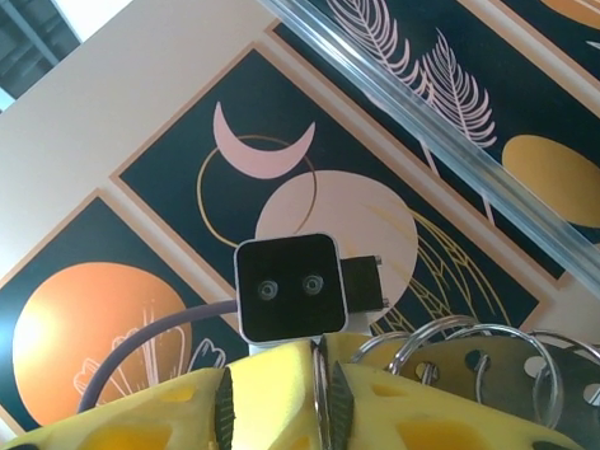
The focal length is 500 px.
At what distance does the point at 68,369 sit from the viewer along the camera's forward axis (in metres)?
0.717

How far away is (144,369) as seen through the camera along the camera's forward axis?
28.76 inches

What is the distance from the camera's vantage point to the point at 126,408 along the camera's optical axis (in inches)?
2.85

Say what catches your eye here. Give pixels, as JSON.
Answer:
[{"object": "keyring", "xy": [319, 394]}]

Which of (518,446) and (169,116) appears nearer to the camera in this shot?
(518,446)

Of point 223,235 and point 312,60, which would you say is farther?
point 312,60

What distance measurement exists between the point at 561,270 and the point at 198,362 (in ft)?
1.884

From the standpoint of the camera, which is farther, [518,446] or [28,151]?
[28,151]

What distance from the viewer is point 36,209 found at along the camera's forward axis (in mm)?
741

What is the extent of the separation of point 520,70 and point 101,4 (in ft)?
5.114

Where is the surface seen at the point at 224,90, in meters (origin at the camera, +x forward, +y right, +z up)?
(0.803, -0.123, 0.218)

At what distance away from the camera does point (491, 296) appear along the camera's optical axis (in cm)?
78.9

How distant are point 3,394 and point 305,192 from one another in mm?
534

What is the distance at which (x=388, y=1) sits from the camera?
669mm

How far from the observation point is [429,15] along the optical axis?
25.01 inches

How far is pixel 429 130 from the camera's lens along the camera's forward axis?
79.9 centimetres

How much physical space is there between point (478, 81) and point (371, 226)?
26.0cm

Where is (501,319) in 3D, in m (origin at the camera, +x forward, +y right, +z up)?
(0.785, 0.306, -0.143)
